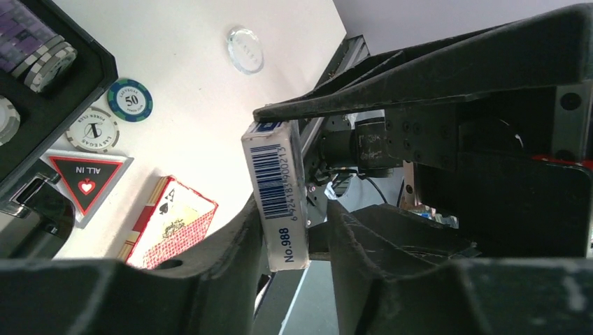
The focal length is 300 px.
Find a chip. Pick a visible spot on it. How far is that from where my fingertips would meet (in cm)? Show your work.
Where the fingertips would meet: pixel (295, 204), depth ≈ 14.9 cm
Chip: pixel (129, 94), depth ≈ 27.8 cm
Forward = object depth - fingertip depth = 27.8 - 14.9 = 12.9 cm
Right of the fingertips ≈ -15.6 cm
Down from the fingertips ≈ -8.7 cm
Distance = √(forward² + right² + down²) = √(12.9² + (-15.6)² + (-8.7)²) = 22.0 cm
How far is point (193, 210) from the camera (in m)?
0.31
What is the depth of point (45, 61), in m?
0.18
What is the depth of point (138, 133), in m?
0.29
